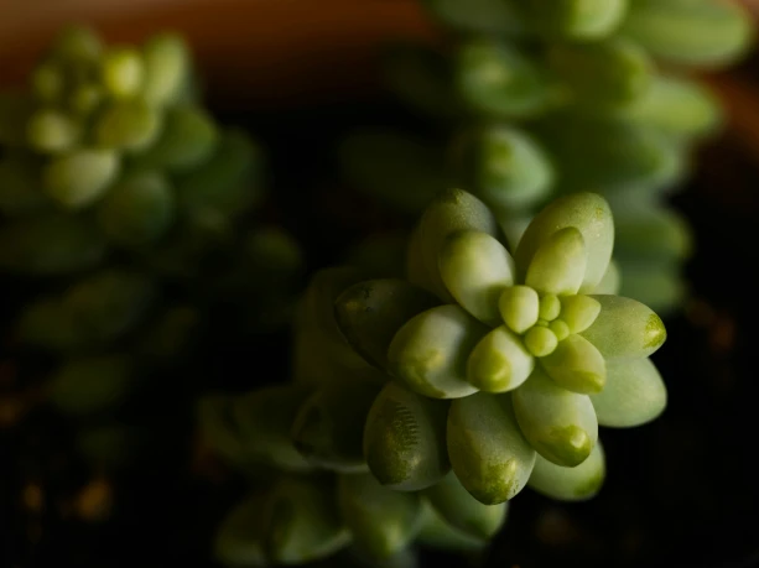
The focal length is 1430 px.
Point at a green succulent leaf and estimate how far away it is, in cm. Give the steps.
Pixel: (488, 448)
Opposite edges: (472, 395), (503, 501)
Size in pixels = sqrt((503 - 472)^2 + (501 - 395)^2) = 110 px
True size ≈ 1.8 cm
Depth = focal length * true size / size in pixels = 1430 * 1.8 / 110 = 23.4 cm
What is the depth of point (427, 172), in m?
0.317
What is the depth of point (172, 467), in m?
0.318
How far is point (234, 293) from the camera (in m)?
0.305
